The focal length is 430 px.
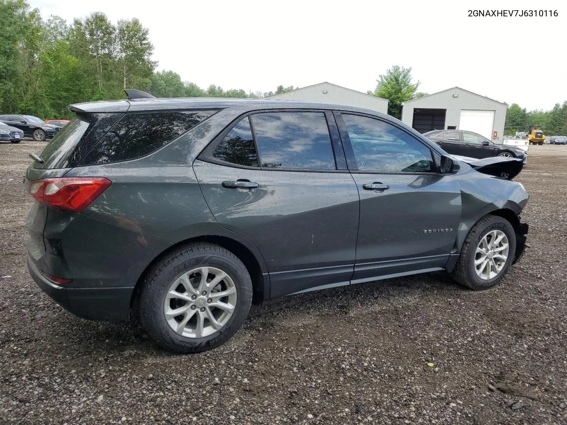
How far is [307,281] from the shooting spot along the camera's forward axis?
323cm

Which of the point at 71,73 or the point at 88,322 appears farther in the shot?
the point at 71,73

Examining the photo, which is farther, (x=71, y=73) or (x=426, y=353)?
(x=71, y=73)

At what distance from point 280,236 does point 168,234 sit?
772mm

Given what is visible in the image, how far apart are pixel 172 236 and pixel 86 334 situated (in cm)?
114

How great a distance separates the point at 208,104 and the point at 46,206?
3.98 feet

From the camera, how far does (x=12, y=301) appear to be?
3.68 metres

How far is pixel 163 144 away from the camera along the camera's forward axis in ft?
9.11

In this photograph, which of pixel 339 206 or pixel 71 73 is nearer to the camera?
pixel 339 206

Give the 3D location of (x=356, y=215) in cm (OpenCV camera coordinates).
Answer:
(56, 3, 329)

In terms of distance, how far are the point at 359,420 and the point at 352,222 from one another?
1.42 m

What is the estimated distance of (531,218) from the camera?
745 cm

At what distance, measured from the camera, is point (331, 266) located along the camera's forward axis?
3287 mm

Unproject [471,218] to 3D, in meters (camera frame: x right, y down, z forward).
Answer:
(1.70, 0.06, 3.91)

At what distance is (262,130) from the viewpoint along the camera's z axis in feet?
10.2

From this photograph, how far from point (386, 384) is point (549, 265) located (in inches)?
128

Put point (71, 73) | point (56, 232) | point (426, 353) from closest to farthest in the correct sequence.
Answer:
1. point (56, 232)
2. point (426, 353)
3. point (71, 73)

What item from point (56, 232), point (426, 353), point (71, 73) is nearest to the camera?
point (56, 232)

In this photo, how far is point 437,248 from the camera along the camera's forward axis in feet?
12.4

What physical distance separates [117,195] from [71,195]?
0.25 m

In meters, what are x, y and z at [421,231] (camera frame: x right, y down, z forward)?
(1.15, 0.16, 3.64)

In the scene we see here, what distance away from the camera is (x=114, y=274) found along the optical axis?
2600 millimetres

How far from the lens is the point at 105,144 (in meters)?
2.65
